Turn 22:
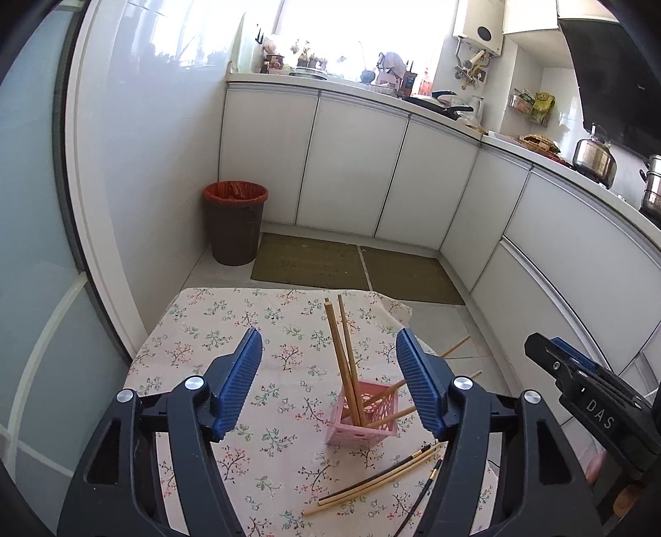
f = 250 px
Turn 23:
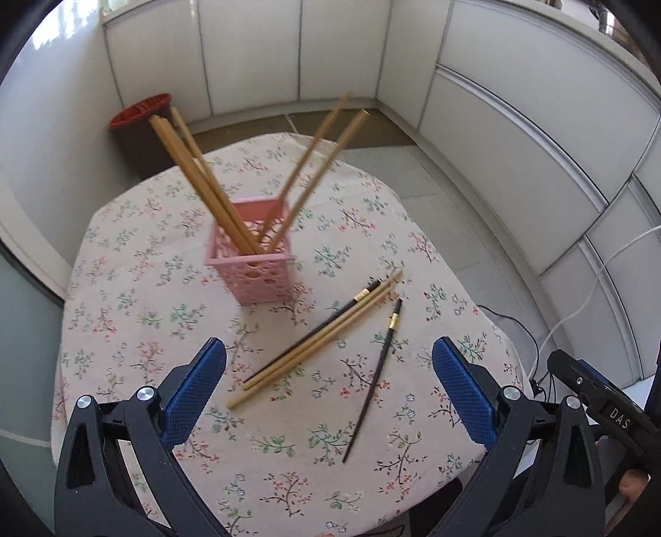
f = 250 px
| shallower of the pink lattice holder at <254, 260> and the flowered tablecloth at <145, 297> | the pink lattice holder |
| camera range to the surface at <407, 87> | 84.7 centimetres |
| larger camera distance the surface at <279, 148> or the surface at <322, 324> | the surface at <279, 148> |
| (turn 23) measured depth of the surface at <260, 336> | 27.4 centimetres |
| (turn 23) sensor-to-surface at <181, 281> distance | 30.1 centimetres |
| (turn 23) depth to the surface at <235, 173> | 40.9 centimetres |
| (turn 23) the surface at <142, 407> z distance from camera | 5.3 centimetres |
